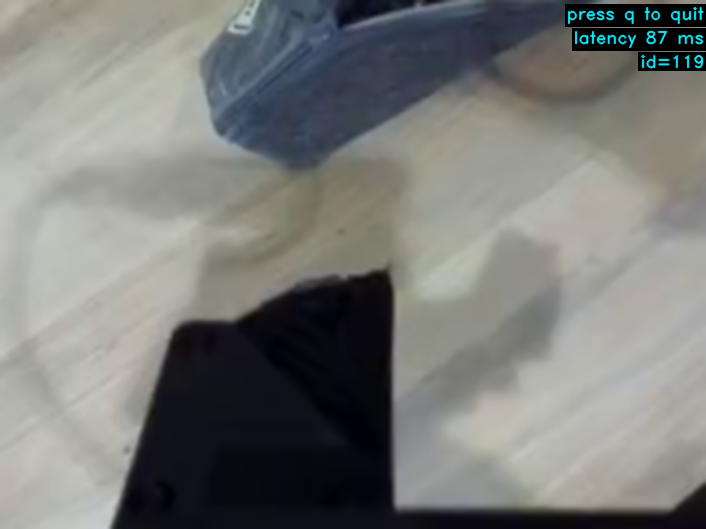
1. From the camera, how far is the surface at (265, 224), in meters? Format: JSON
{"estimate_m": 0.425}
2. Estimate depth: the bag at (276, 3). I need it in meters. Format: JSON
{"estimate_m": 0.347}
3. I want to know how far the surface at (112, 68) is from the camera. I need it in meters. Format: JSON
{"estimate_m": 0.413}
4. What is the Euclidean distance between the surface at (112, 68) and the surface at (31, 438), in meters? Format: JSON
{"estimate_m": 0.193}
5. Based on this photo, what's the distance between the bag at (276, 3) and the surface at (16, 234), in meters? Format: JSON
{"estimate_m": 0.180}
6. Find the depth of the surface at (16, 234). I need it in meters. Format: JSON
{"estimate_m": 0.411}
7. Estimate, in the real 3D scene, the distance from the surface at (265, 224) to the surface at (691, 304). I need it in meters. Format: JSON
{"estimate_m": 0.250}
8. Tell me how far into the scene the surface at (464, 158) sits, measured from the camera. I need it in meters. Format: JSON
{"estimate_m": 0.436}
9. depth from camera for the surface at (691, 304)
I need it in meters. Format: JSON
{"estimate_m": 0.455}
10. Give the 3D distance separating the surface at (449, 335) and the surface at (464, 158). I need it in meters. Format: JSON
{"estimate_m": 0.098}
